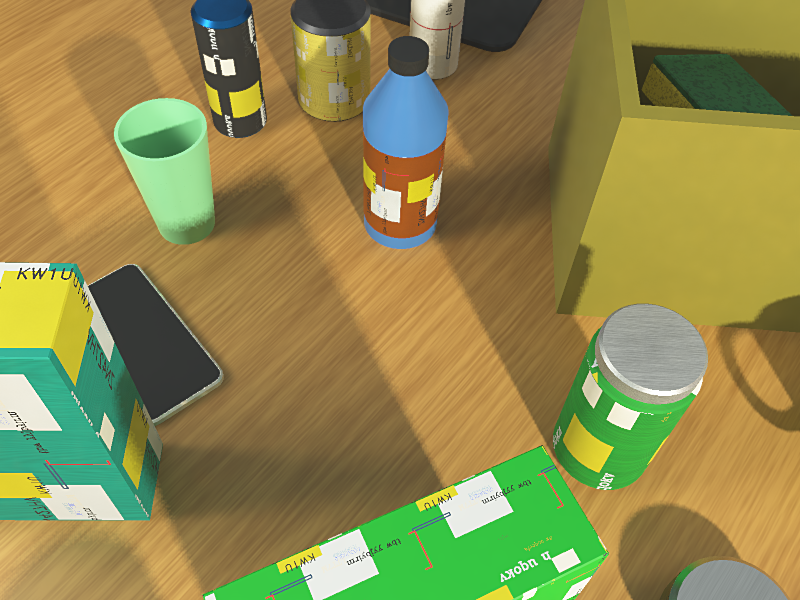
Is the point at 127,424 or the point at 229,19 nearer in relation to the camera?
the point at 127,424

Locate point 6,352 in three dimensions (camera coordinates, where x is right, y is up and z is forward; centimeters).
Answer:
(-19.2, -2.6, 39.5)

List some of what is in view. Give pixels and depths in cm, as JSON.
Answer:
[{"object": "jar", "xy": [629, 394], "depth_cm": 49.1}, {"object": "phone", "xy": [154, 343], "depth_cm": 65.1}]

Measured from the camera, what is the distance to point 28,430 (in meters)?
0.457

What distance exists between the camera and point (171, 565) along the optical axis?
1.831ft

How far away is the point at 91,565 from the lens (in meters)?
0.556

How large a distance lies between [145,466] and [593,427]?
1.008 feet

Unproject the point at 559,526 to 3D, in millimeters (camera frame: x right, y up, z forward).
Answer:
(72, -102, 367)

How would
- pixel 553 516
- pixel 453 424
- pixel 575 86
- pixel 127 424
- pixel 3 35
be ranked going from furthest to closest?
pixel 3 35
pixel 575 86
pixel 453 424
pixel 127 424
pixel 553 516

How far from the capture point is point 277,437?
616 mm

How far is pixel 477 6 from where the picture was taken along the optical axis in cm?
91.9

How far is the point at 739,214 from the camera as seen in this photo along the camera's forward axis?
0.575 meters

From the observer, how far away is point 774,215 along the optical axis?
1.880 ft

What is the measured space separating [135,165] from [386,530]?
15.52 inches

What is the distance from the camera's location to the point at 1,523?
571 millimetres

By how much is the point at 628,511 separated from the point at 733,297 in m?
0.197

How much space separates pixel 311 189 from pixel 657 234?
1.064 feet

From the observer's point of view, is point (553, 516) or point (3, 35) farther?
point (3, 35)
